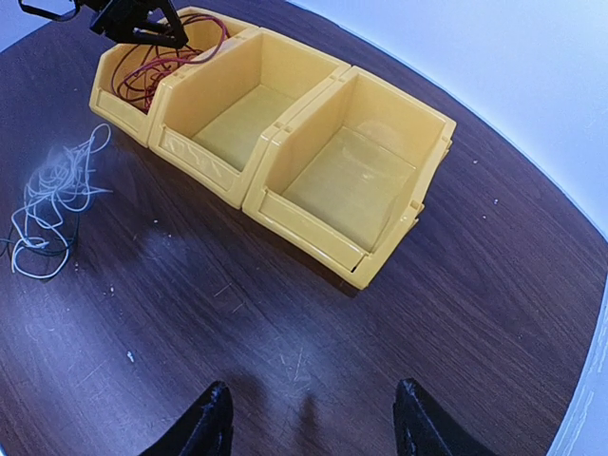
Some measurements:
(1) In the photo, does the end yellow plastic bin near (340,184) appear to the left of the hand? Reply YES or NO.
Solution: NO.
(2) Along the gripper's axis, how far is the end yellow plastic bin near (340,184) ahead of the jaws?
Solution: About 24.7 cm.
